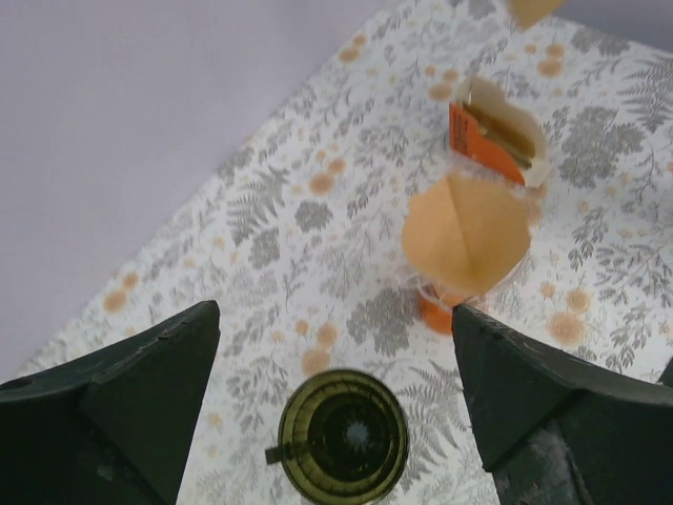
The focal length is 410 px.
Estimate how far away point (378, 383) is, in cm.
33.3
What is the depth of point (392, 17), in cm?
80.1
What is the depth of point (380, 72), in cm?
75.0
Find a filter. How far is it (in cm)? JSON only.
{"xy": [342, 451], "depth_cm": 36.1}
